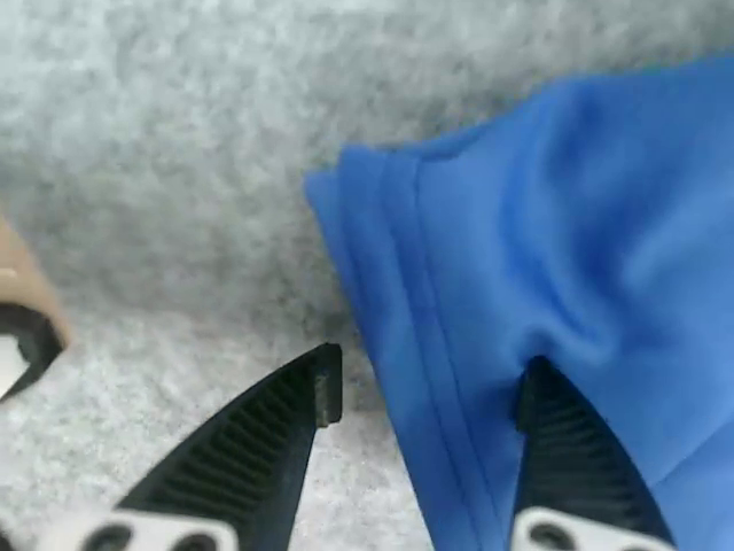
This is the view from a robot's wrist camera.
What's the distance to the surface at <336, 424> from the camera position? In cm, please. Its depth is about 13.4cm.
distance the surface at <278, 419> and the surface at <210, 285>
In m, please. Roughly 0.034m.
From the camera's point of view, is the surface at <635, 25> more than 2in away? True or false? True
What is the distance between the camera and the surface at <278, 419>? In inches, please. Maybe 4.0in.
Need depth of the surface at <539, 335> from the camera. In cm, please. 10.8cm or so.
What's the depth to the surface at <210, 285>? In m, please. The surface at <210, 285> sits about 0.114m away.
